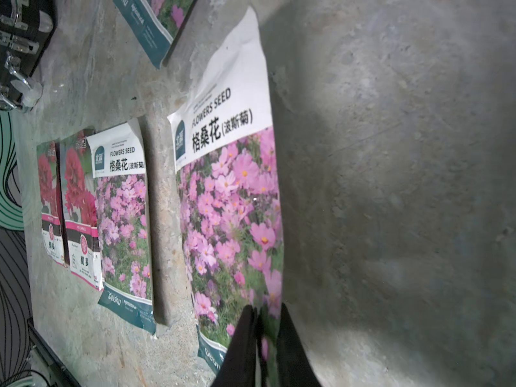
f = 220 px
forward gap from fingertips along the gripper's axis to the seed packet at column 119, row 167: 12.4 cm
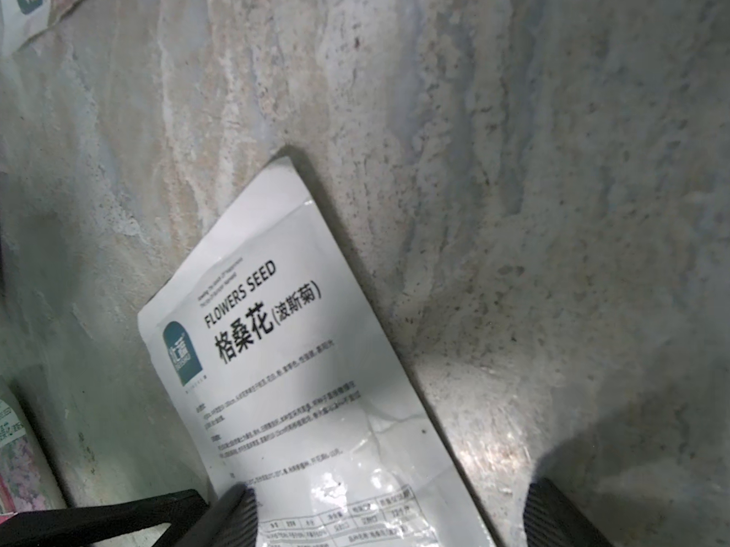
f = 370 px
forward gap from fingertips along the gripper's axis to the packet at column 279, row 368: 4.0 cm
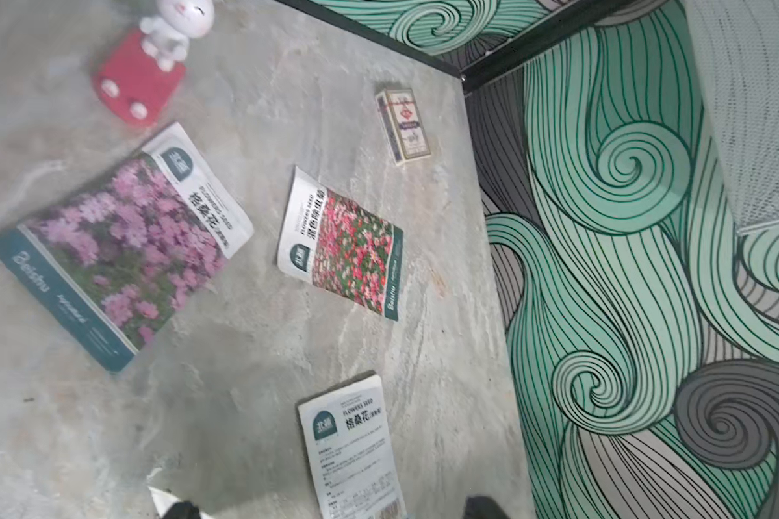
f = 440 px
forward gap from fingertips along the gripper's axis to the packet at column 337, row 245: 37.0 cm
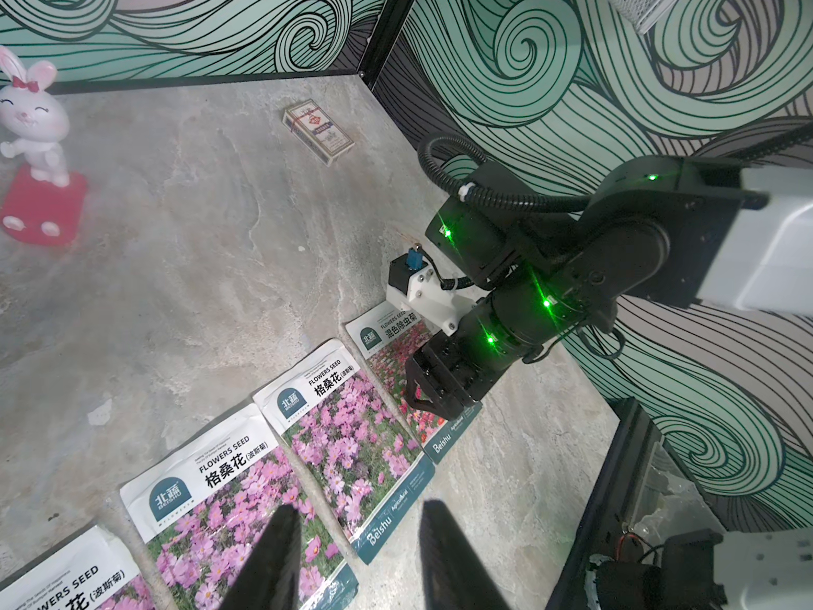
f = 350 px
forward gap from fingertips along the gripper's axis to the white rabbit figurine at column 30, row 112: 23.6 cm
